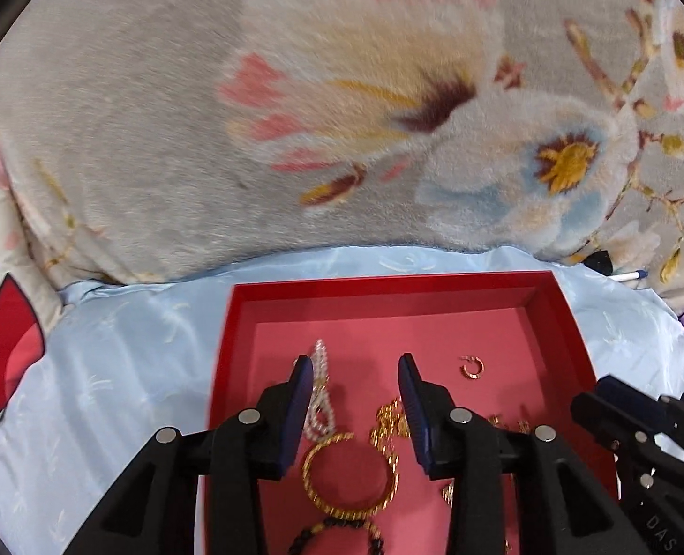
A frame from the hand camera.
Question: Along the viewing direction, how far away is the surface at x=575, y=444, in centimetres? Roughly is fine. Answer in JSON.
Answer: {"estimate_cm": 13}

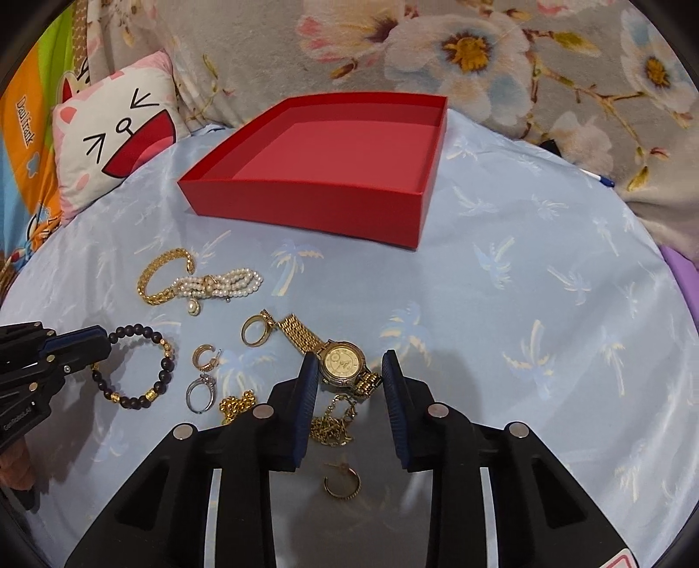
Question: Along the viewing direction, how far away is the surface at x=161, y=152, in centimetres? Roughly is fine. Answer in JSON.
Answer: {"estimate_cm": 40}

